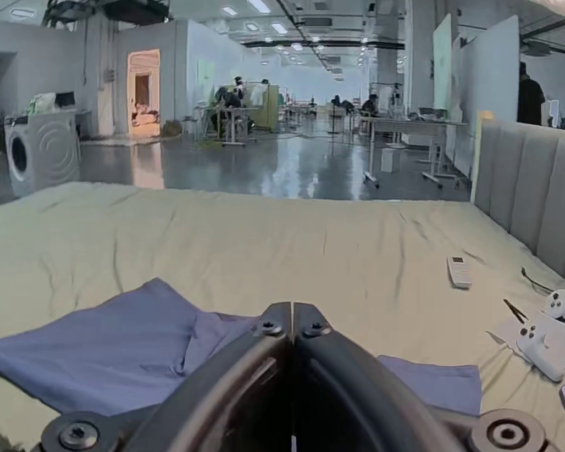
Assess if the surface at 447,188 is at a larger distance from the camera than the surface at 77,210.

Yes

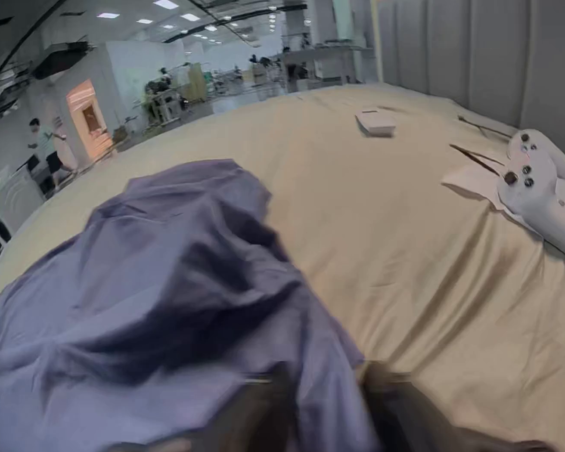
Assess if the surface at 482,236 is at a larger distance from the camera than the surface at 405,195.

No

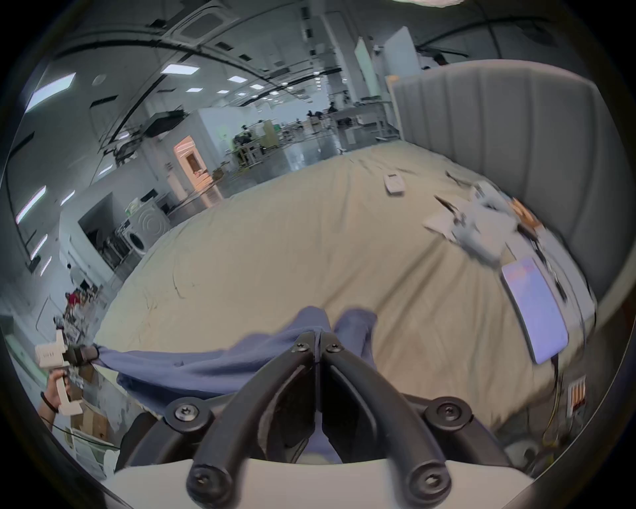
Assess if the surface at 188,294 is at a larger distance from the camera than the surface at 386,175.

No

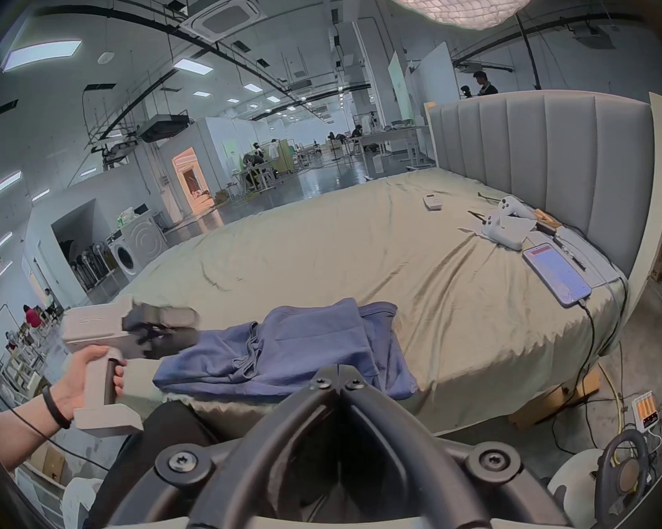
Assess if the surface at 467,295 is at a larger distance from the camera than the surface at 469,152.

No

